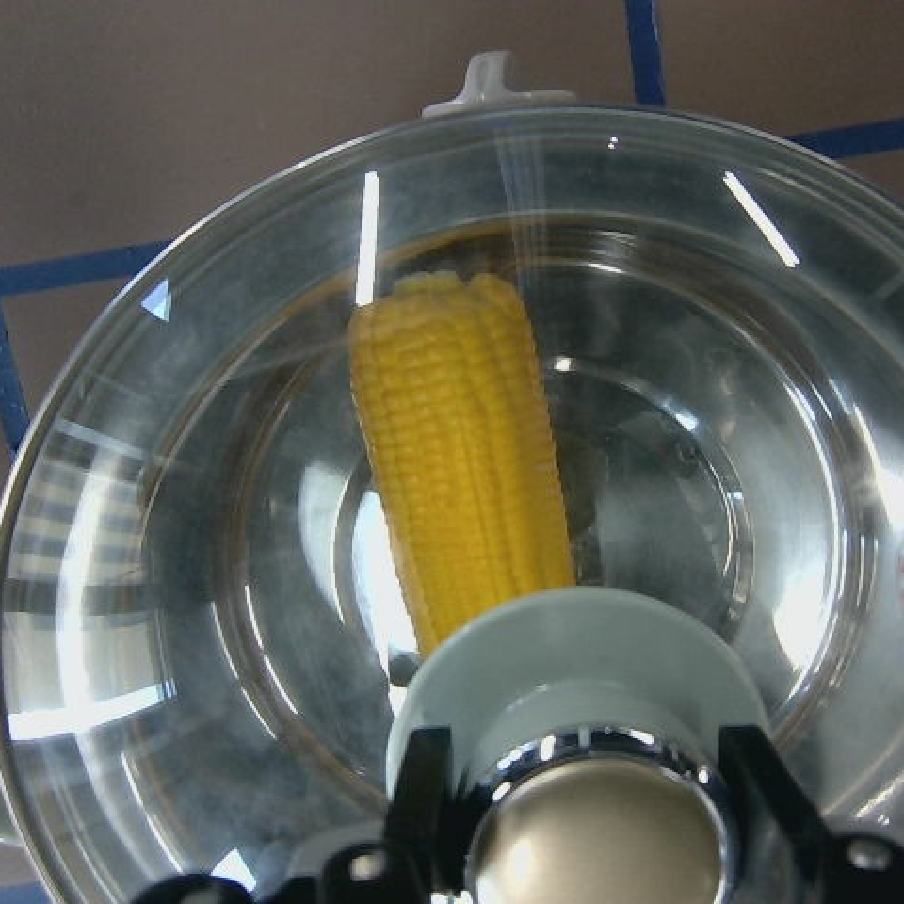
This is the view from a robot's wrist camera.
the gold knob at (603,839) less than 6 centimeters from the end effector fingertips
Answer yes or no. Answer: yes
